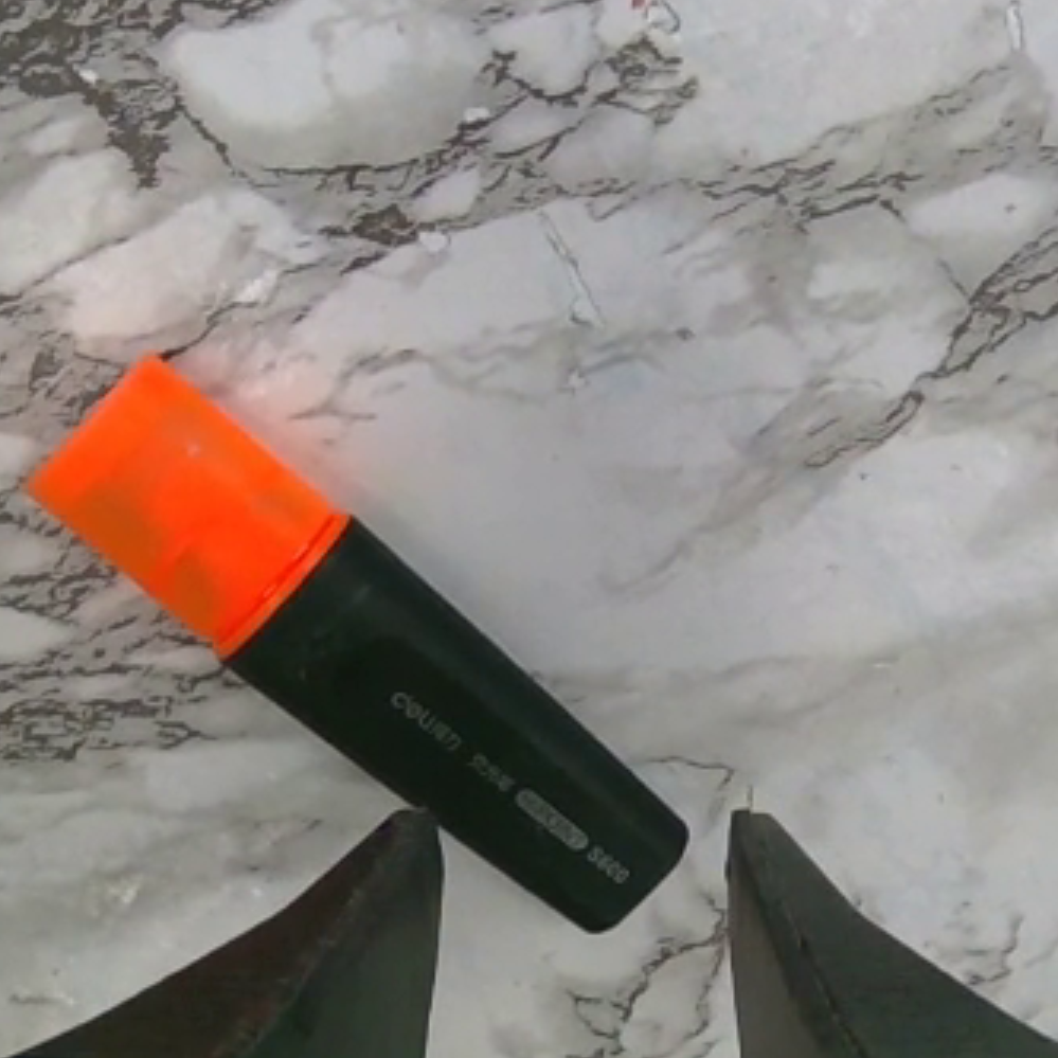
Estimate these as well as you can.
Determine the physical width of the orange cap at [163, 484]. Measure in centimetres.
approx. 3.3 centimeters

